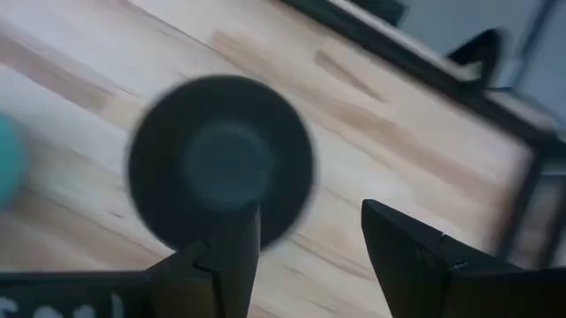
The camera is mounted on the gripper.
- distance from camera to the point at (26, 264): 0.29 metres
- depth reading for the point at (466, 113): 0.36 metres
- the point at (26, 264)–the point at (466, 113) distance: 0.52 metres
